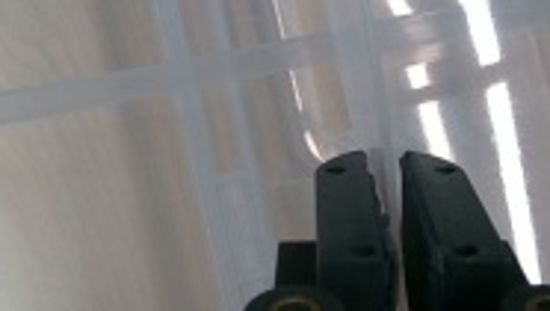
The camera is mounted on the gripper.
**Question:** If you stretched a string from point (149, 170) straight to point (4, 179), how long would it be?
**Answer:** 5.7 centimeters

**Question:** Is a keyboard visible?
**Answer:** no

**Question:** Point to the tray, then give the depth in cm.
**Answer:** (152, 84), 27.4 centimeters

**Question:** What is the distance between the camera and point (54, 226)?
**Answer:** 26.9 centimeters

